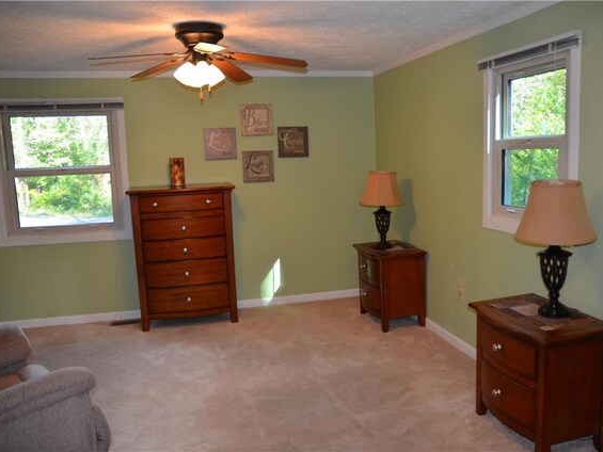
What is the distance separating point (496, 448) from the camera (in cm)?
255

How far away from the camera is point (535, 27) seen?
2.82 m

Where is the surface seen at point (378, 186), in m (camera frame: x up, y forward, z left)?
(0.33, 4.21, -0.63)

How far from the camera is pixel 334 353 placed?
3795 millimetres

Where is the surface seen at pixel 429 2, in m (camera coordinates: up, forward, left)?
(1.16, 2.68, -0.67)

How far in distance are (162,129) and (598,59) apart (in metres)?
3.50

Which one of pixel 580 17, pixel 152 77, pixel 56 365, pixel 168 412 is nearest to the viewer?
pixel 580 17

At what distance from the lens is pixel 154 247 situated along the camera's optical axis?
437cm

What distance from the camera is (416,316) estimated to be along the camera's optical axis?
4.36 metres

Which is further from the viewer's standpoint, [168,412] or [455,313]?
[455,313]

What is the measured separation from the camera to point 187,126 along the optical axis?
475 centimetres

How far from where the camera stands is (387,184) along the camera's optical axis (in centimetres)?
421

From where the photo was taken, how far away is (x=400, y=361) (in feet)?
11.8

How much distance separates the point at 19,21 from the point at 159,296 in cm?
237

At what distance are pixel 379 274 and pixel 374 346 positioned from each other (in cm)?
61

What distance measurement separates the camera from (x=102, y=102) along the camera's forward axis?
4515 millimetres

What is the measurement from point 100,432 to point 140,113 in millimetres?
3073

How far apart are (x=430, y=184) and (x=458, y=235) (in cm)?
53

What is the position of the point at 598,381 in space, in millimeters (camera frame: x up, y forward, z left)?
(-729, 2403, -1392)

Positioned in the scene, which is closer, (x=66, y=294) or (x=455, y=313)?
(x=455, y=313)

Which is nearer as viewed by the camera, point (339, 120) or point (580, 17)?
point (580, 17)

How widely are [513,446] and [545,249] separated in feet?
3.36

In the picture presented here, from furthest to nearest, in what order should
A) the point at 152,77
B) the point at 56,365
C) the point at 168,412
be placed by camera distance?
the point at 152,77 > the point at 56,365 > the point at 168,412
